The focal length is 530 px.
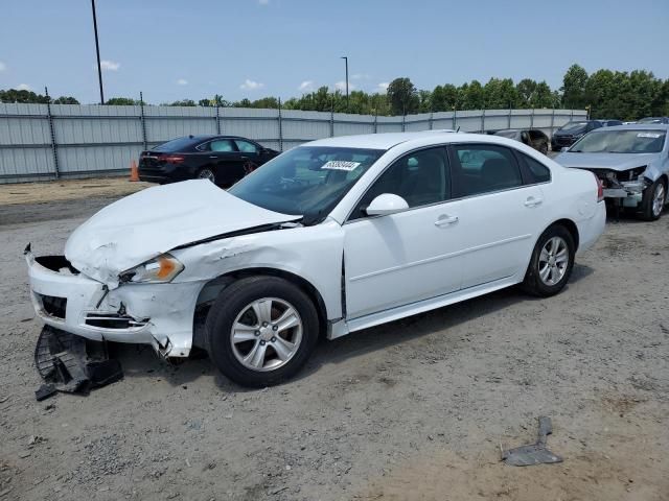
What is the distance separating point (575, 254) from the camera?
523 centimetres

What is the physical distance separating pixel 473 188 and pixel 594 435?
2.14 metres

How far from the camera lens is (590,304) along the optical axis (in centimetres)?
495

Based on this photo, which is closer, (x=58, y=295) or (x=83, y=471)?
(x=83, y=471)

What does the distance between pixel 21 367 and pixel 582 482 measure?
3.64 meters

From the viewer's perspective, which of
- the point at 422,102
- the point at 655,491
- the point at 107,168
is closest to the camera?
the point at 655,491

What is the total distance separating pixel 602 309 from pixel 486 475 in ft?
9.35

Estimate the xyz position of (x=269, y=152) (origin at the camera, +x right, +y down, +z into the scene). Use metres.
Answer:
(-1.84, -2.76, 14.94)

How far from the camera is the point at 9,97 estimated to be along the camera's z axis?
58.9 meters

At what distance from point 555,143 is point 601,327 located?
25.8 metres

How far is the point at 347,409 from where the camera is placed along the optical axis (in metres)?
3.21

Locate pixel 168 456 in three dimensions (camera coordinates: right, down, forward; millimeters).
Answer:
(-872, 1086, 2787)

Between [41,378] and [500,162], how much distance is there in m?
3.98

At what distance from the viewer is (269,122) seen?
23406 mm

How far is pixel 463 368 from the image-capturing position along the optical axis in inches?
146

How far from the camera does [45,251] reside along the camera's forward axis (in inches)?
285

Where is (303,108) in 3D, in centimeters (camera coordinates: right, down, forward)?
(-358, -1658, 6156)

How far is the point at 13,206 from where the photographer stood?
40.8 ft

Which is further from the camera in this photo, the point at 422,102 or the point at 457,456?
the point at 422,102

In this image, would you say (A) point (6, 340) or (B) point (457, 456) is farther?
(A) point (6, 340)

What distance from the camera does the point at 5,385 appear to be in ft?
11.6

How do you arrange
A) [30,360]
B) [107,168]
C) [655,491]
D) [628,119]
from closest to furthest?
1. [655,491]
2. [30,360]
3. [107,168]
4. [628,119]

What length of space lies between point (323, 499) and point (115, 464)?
1.11 meters
